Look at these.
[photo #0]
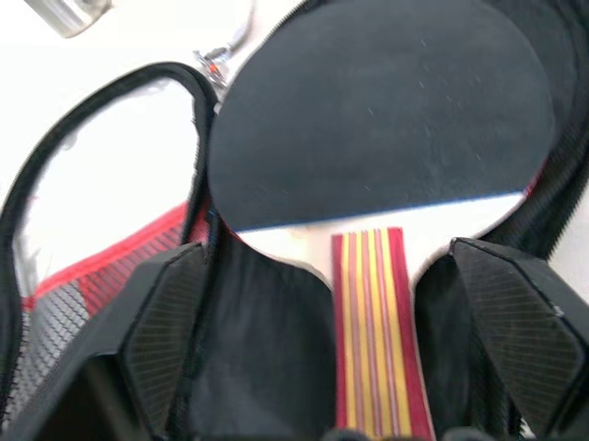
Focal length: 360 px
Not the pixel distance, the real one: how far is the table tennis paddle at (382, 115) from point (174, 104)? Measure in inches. 7.0 inches.
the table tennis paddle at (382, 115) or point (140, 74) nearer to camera The table tennis paddle at (382, 115).
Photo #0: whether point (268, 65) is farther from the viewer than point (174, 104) No.
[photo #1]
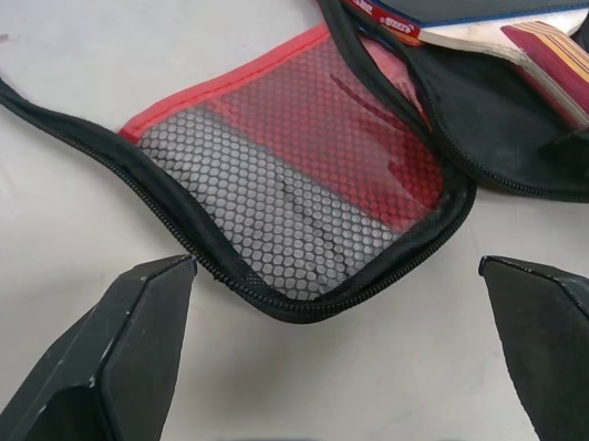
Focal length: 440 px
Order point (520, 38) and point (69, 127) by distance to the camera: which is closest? Point (69, 127).
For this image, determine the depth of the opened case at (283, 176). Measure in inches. 6.3 inches.
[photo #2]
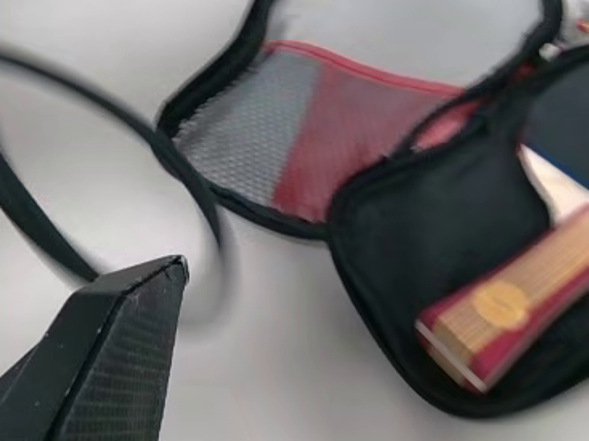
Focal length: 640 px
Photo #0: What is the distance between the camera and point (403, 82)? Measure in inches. 6.5 inches.
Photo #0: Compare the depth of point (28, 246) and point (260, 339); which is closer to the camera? Point (260, 339).
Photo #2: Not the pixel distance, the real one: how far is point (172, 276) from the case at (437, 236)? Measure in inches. 7.2 inches.
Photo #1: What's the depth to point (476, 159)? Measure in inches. 6.9 inches.
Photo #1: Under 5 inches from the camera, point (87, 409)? Yes.
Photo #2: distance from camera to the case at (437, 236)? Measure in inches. 10.5 inches.
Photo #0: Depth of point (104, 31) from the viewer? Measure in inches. 15.8 inches.
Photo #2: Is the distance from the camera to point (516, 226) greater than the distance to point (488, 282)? Yes.
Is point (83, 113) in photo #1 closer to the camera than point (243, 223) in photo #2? Yes.
